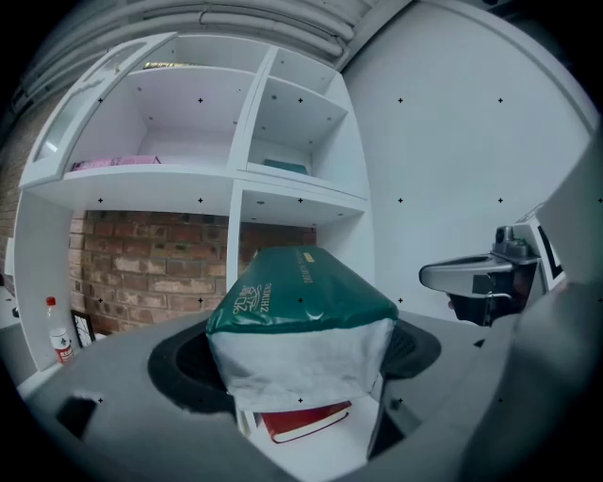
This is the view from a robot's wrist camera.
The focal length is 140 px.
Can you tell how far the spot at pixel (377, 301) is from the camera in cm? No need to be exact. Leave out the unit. 7
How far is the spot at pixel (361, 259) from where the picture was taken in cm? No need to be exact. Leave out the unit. 31
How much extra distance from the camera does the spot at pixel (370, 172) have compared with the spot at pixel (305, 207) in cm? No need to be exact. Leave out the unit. 5
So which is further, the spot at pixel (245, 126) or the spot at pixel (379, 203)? spot at pixel (379, 203)
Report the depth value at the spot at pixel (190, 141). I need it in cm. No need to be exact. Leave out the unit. 36
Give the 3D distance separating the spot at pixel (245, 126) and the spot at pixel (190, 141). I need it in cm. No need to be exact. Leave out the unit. 35
